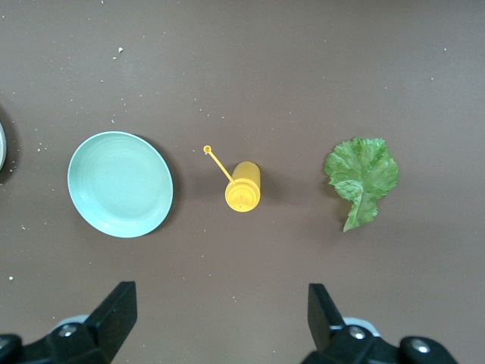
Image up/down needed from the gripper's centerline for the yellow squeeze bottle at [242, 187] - up
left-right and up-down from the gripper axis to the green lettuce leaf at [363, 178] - 22 centimeters right, 3 centimeters up
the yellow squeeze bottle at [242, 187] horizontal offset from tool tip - 1 centimeter right
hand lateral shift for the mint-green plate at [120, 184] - 22 centimeters left
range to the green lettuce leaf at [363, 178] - 51 centimeters
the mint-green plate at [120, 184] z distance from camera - 55 centimeters
